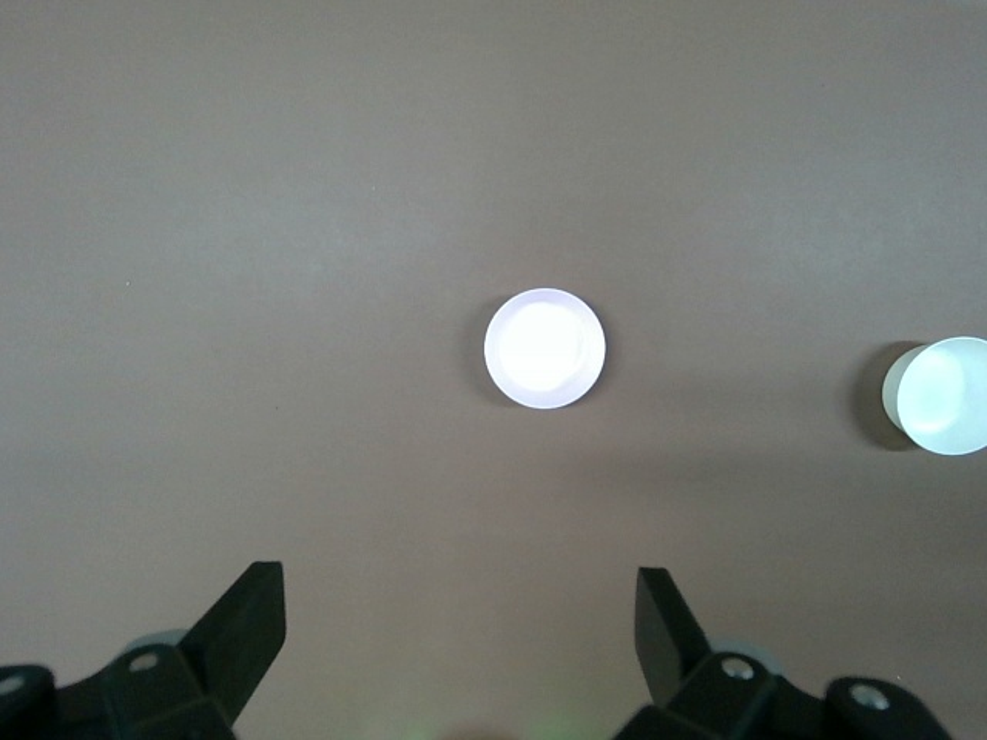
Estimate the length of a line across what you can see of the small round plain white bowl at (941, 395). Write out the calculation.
Physical size ≈ 11.1 cm
Opposite edges: (933, 343), (933, 452)
Size in pixels = 452 - 343 = 109 px
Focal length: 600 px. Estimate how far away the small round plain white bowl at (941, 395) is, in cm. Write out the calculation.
Distance from the camera = focal length · physical size / size in pixels = 600 · 11.1 / 109 = 61.1 cm
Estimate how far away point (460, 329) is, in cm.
63.6
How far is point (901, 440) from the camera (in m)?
0.636
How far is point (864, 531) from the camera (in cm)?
64.8
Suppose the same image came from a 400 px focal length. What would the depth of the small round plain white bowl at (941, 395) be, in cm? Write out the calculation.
Distance from the camera = focal length · physical size / size in pixels = 400 · 11.1 / 109 = 40.7 cm
